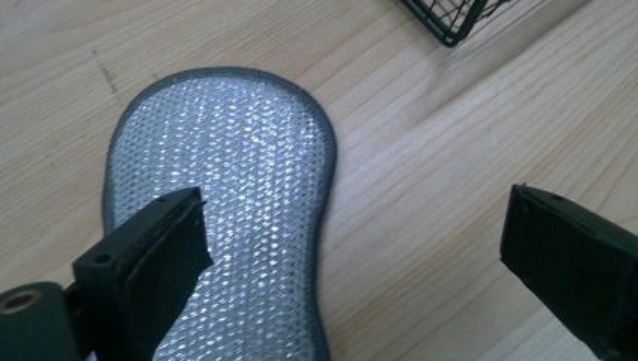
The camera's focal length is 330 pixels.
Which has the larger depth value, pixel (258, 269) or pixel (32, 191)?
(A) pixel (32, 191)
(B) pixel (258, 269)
(A)
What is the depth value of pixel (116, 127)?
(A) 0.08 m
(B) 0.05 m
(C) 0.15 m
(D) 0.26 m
(C)
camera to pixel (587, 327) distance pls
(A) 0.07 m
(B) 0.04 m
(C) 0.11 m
(A)
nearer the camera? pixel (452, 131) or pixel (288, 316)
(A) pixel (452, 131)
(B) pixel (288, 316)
(B)
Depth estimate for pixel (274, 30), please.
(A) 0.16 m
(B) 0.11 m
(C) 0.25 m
(A)
